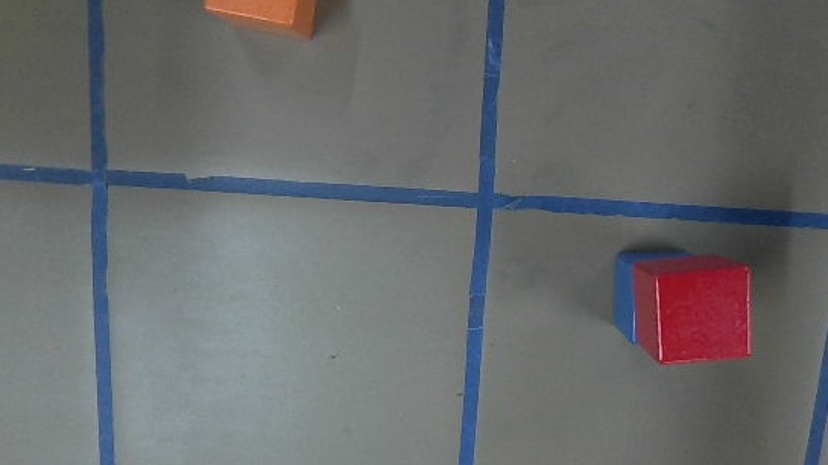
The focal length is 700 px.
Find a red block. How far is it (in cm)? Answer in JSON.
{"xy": [692, 300], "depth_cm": 36.6}
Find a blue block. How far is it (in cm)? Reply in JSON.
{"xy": [625, 315], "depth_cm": 43.4}
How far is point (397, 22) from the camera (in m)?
0.429
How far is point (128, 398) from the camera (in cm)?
47.4
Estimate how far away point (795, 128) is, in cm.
44.3
